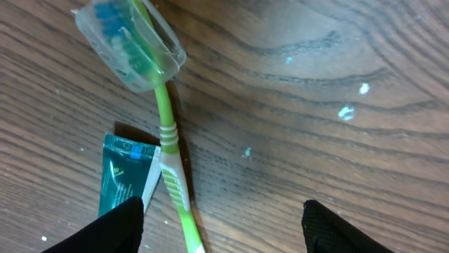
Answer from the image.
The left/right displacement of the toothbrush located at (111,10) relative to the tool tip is 1.6 inches left.
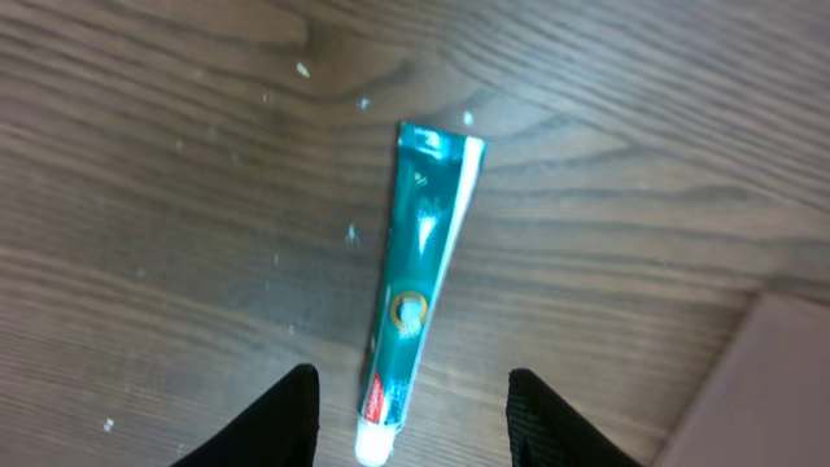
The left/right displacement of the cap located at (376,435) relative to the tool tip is 0.8 inches left.
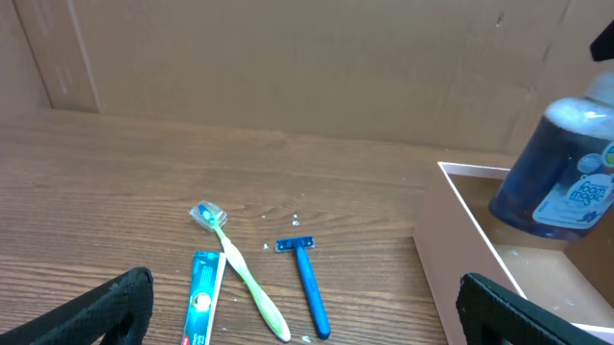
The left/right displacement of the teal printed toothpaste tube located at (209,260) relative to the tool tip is 3.8 inches left.
